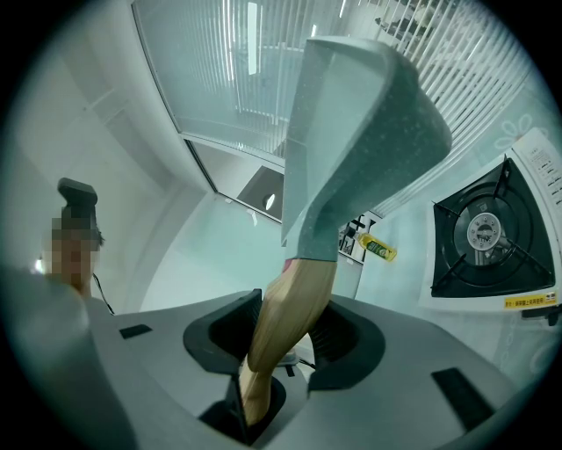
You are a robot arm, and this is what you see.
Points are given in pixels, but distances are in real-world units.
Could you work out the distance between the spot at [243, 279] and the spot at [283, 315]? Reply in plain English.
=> Somewhere around 157cm.
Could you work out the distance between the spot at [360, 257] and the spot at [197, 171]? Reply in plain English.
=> Somewhere around 233cm.
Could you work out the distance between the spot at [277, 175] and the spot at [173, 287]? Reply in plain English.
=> Somewhere around 224cm.
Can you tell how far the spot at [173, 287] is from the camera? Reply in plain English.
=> Roughly 137cm.
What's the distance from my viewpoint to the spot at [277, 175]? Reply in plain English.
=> About 207cm.
